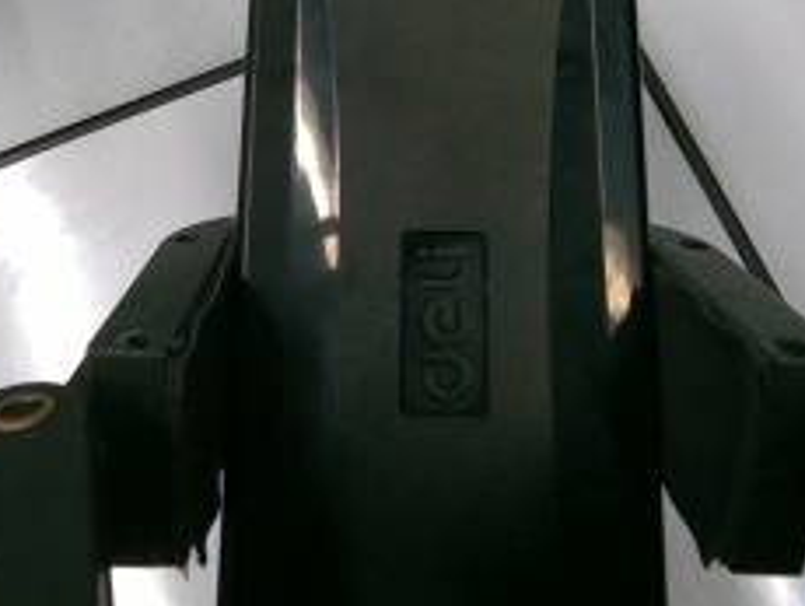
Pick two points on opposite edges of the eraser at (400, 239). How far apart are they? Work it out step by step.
True size ~ 4.2 cm
Edge pixels: (243, 239), (642, 239)
Apparent size = 642 - 243 = 399 px
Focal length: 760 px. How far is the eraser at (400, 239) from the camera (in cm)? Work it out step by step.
Depth = focal length * true size / apparent size = 760 * 4.2 / 399 = 8.0 cm
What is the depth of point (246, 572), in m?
0.075
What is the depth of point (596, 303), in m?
0.078
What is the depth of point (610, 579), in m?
0.073
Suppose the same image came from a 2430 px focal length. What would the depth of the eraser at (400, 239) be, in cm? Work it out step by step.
Depth = focal length * true size / apparent size = 2430 * 4.2 / 399 = 25.6 cm
